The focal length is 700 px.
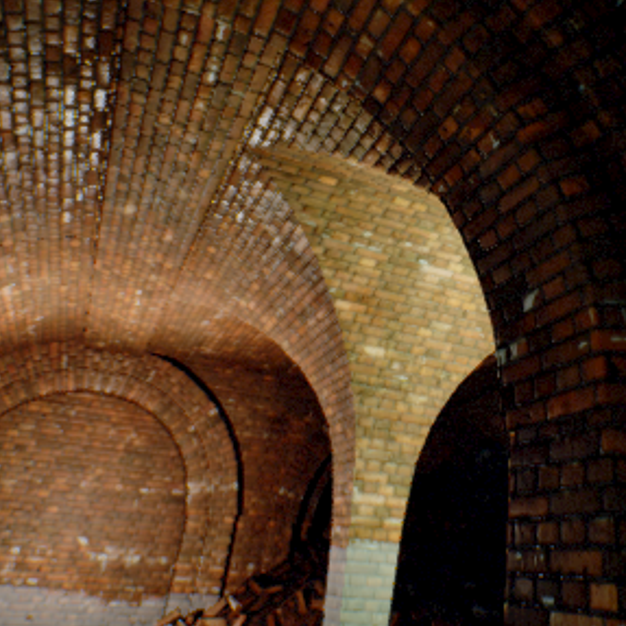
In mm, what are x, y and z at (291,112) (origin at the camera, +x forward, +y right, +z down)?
(4666, -124, -1360)

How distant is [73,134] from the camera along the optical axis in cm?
545

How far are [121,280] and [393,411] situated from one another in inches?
135

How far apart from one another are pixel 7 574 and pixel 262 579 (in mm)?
3284

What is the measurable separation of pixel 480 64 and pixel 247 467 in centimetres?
985

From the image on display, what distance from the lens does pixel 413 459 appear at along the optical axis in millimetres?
6793

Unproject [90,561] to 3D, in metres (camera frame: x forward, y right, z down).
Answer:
(11.21, -2.87, 3.31)

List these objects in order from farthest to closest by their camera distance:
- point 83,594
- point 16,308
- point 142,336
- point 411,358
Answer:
point 83,594, point 142,336, point 16,308, point 411,358

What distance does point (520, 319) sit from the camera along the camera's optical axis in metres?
2.84

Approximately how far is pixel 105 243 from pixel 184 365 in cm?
480

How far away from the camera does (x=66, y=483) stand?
11.4 m

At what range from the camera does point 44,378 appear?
11.3m

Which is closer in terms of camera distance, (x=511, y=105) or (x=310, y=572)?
(x=511, y=105)

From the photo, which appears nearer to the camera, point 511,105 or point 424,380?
point 511,105

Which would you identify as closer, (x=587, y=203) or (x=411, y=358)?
(x=587, y=203)

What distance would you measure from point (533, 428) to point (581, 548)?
532 millimetres

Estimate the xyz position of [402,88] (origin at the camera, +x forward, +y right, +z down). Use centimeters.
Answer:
(290, 39, -97)

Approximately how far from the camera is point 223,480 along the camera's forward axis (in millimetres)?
11450

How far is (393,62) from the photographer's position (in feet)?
9.24

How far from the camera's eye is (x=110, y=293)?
8.75 meters

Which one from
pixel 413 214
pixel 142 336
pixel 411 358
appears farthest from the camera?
pixel 142 336

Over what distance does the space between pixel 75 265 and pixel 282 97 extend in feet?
14.3

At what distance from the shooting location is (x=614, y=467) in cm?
227
